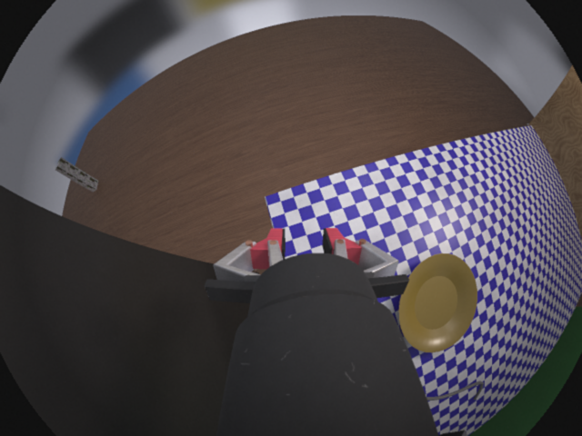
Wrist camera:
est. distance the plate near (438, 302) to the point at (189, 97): 290.1 centimetres
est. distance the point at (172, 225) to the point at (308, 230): 151.1 centimetres
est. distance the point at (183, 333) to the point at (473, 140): 82.2 centimetres
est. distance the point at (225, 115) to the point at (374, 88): 152.4 centimetres
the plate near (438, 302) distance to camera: 22.0 centimetres
